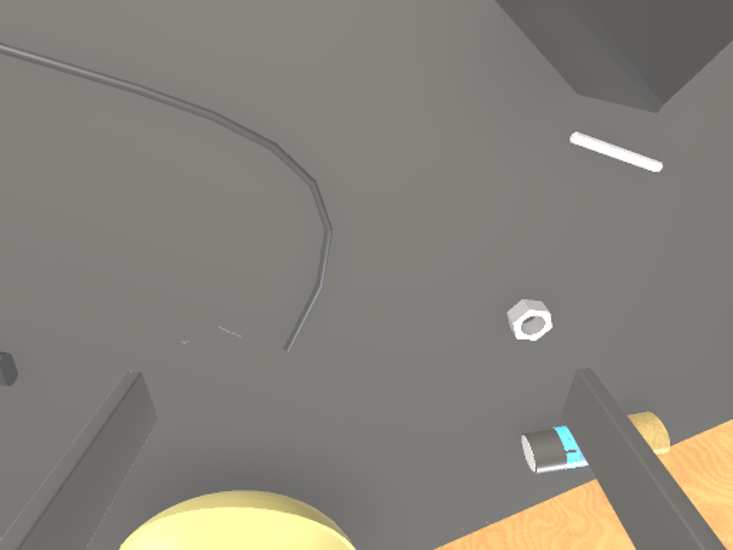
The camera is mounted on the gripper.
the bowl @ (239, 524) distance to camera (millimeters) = 255
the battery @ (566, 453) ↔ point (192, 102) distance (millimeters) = 236
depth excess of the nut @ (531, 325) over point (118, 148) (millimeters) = 46
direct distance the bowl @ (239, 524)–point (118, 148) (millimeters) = 239
